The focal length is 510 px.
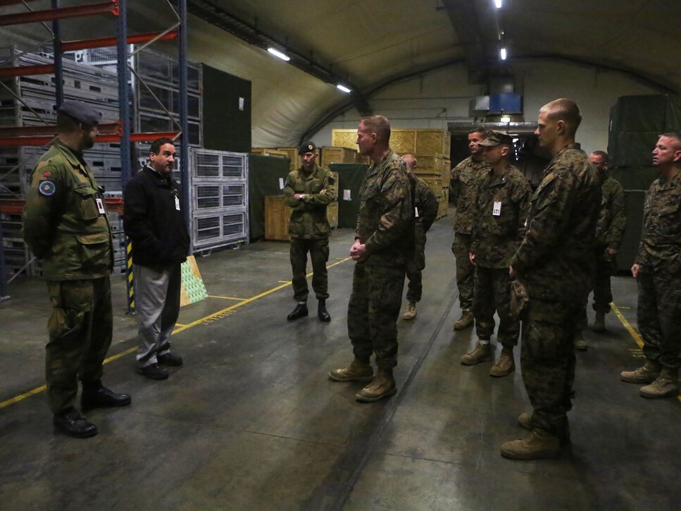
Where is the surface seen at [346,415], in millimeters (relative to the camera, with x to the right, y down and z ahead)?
(40, 1077, 3420)

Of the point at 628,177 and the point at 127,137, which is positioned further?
the point at 628,177

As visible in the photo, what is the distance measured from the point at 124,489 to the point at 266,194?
10081 mm

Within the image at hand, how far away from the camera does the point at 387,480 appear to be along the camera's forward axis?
2681 millimetres

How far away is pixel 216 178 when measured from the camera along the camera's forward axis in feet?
34.6

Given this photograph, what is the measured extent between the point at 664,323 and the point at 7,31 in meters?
11.5

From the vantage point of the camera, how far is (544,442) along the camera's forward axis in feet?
9.40

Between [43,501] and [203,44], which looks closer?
[43,501]

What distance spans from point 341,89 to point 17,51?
52.5 ft

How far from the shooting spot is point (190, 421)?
333 centimetres

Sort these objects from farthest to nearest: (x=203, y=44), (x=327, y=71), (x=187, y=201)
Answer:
(x=327, y=71)
(x=203, y=44)
(x=187, y=201)

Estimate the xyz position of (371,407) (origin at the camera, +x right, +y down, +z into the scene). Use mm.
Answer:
(218, 1064, 3544)

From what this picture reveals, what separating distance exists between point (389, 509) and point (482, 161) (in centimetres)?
389

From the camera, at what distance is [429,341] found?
508cm

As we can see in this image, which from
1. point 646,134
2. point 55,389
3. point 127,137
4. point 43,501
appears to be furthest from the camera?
point 646,134

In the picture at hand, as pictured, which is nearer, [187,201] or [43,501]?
[43,501]

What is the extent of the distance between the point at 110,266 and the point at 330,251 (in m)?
7.77

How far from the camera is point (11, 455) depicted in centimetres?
292

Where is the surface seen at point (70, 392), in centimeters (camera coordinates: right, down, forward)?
(-165, 84, 316)

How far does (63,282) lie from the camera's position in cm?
305

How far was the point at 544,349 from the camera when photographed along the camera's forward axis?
9.10 ft

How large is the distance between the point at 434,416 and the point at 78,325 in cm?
232

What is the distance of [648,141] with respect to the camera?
844cm
